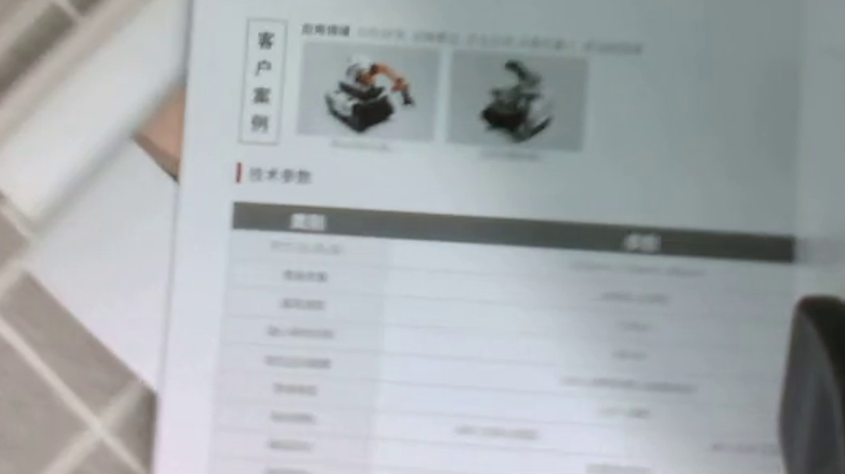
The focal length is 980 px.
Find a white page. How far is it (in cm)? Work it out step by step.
Pixel: (431, 291)
Edge pixels: (191, 75), (796, 94)
Span in pixels = sqrt((796 - 191)^2 + (94 - 75)^2) = 605 px
Real span: about 16.1 cm
Depth = focal length * real span / span in pixels = 980 * 16.1 / 605 = 26.1 cm
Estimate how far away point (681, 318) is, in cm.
26.2
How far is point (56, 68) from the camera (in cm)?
27.9
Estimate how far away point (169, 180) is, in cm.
26.9
